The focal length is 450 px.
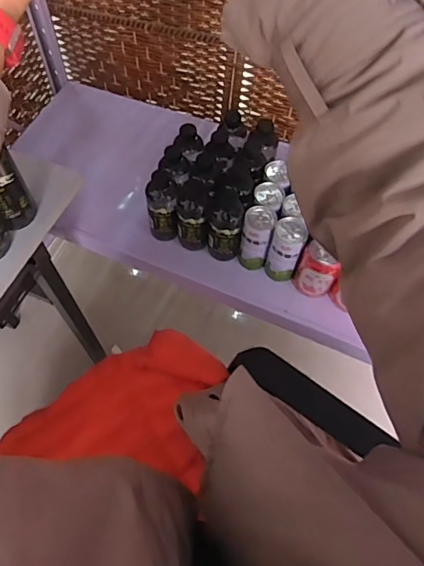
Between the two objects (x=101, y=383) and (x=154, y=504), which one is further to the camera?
(x=101, y=383)

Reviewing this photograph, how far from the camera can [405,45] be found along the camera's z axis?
235 mm

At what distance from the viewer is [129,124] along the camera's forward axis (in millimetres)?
989

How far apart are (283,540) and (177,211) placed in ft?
2.021

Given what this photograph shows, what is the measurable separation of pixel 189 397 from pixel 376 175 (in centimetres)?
46.8

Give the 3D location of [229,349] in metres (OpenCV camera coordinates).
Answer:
(0.044, 0.196, 1.490)

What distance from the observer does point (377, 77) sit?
0.241 metres

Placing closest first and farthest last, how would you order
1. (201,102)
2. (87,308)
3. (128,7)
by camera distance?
(128,7) → (201,102) → (87,308)

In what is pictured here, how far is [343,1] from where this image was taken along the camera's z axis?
0.242 meters

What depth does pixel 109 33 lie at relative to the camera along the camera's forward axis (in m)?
0.981

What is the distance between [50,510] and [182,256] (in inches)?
28.04

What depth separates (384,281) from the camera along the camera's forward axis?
0.817ft

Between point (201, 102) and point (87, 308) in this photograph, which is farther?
point (87, 308)

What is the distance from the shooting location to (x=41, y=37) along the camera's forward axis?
0.962m

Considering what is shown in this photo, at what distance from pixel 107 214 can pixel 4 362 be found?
2.249 feet

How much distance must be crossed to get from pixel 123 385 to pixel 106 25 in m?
0.817

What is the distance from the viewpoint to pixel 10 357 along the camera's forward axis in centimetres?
131.9

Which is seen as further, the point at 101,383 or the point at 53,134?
the point at 53,134

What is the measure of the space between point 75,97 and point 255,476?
103.5 cm

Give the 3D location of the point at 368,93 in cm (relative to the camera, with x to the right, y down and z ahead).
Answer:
(8.6, -10.7, 24.5)

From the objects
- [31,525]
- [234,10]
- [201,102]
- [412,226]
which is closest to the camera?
[31,525]

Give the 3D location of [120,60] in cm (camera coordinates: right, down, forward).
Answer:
(-23.3, -56.7, 103.9)

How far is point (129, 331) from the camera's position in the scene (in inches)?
59.27
